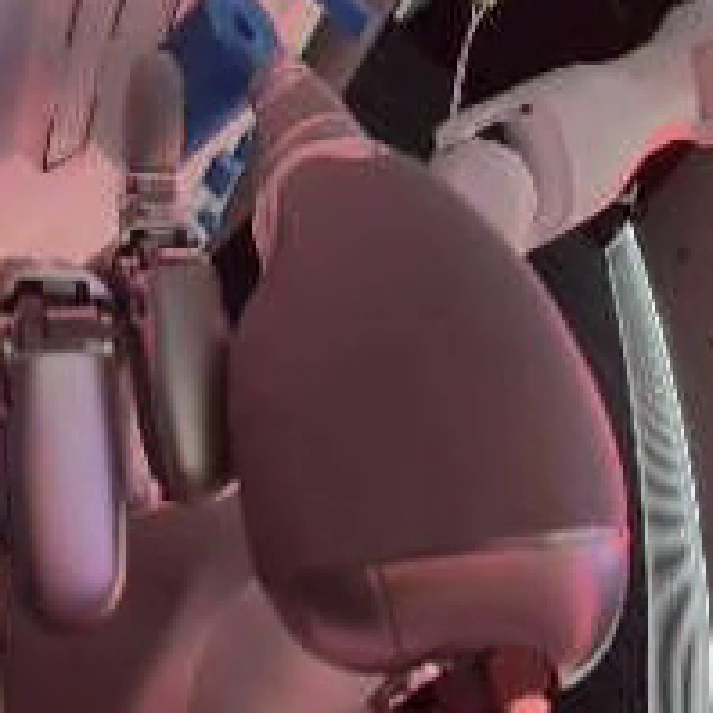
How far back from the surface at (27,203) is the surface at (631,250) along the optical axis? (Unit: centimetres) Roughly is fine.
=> ~266 centimeters
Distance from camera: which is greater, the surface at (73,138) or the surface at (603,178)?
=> The surface at (603,178)
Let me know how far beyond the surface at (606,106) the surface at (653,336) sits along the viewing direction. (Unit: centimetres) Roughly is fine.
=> ~201 centimeters
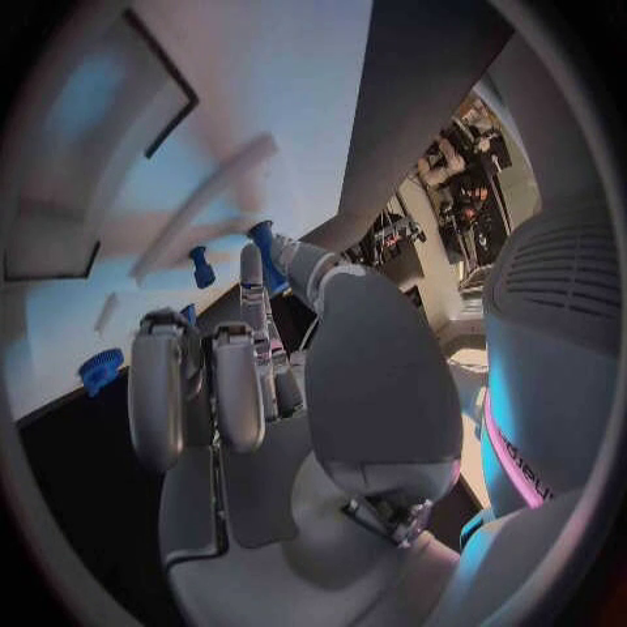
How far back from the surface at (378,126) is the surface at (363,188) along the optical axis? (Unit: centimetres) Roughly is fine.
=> ~10 centimeters
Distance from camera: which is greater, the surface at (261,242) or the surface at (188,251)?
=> The surface at (261,242)
